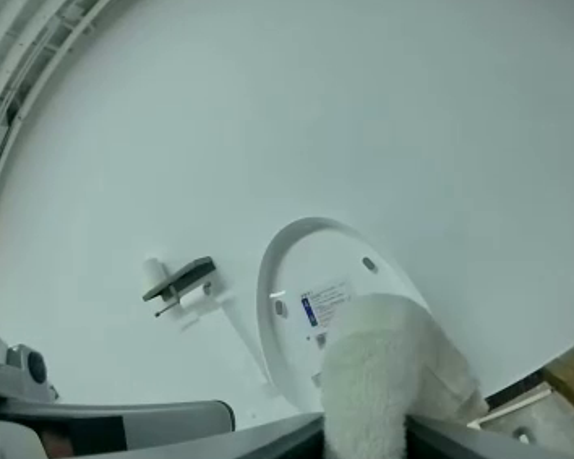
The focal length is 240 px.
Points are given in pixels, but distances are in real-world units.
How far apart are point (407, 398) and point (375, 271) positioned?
0.553 metres

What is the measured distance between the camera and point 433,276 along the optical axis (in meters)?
0.692

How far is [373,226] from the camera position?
2.458 ft

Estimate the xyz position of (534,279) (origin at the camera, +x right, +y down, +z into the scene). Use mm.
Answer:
(868, 129, 578)

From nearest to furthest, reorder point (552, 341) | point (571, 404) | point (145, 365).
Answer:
point (571, 404), point (552, 341), point (145, 365)

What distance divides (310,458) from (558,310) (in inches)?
44.76

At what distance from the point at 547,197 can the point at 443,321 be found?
61.4 centimetres

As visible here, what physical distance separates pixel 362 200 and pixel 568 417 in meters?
1.108

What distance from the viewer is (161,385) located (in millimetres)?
1007

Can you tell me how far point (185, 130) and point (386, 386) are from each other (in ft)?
3.428

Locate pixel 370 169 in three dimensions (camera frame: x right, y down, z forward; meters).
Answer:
(0.250, -0.196, 0.755)

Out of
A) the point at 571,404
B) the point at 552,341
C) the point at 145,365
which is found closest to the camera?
the point at 571,404

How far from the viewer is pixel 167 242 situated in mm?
955

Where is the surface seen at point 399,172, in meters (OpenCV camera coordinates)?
(0.339, -0.192, 0.730)

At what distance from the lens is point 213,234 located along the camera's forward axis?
900 mm

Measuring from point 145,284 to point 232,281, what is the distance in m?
0.328

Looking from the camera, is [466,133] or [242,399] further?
[242,399]

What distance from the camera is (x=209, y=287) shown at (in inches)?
32.85

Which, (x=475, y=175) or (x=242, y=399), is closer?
(x=475, y=175)

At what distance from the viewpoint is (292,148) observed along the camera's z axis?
822 mm

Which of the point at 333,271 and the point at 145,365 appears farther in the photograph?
the point at 145,365

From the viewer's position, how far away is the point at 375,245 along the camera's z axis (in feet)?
1.861

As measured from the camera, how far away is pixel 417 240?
27.97 inches
